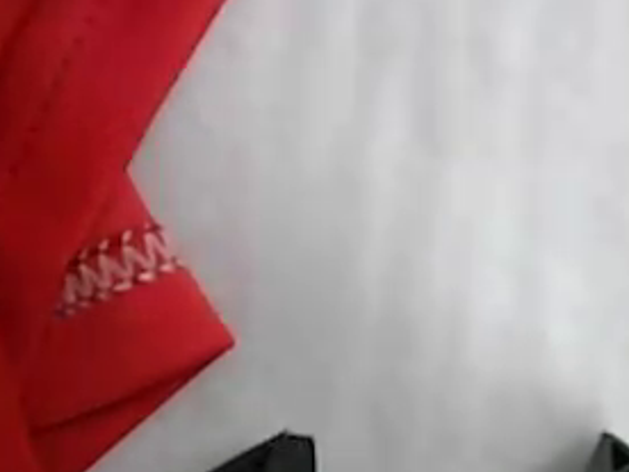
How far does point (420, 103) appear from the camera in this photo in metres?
0.123

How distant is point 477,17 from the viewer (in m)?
0.121

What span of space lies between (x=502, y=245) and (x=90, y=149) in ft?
0.159

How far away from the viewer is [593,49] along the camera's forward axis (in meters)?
0.118

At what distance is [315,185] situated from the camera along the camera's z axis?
12.7cm

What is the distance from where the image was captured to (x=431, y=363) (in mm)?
124

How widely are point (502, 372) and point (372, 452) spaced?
0.019 meters

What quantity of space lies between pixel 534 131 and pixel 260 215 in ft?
0.114

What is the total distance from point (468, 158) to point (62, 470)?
0.064 meters

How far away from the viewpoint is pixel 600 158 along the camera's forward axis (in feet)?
0.389

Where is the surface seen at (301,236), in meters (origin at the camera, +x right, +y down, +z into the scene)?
(-0.002, 0.000, 0.127)

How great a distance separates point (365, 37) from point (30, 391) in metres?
0.058

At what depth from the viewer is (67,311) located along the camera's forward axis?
0.394ft

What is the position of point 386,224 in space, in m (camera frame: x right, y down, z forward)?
(0.009, -0.001, 0.125)

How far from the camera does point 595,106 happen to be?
118 millimetres

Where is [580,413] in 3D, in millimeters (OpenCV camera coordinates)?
(32, 21, 120)

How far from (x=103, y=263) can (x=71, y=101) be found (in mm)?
18

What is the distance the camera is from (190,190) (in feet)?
0.428
